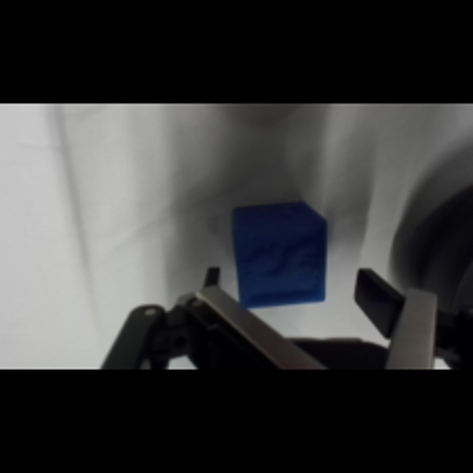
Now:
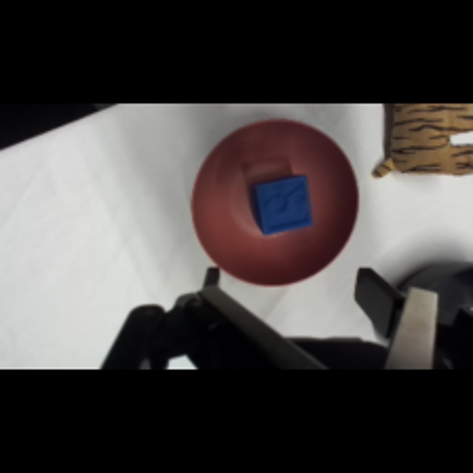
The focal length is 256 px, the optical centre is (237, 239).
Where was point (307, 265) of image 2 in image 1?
out of view
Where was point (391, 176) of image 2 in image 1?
out of view
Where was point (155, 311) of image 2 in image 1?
on the gripper
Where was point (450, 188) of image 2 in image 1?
out of view
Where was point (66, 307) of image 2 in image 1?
out of view
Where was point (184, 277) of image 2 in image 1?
out of view
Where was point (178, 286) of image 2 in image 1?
out of view
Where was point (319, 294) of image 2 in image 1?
[339, 158]
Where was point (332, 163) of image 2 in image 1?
out of view
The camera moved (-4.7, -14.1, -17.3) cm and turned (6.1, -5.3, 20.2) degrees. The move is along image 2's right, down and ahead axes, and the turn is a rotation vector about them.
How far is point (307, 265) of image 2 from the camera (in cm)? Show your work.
In image 1: out of view, so can't triangulate
Depth by eye ≈ 29.5 cm
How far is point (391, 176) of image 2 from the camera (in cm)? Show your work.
In image 1: out of view, so can't triangulate
Depth by eye ≈ 32.2 cm
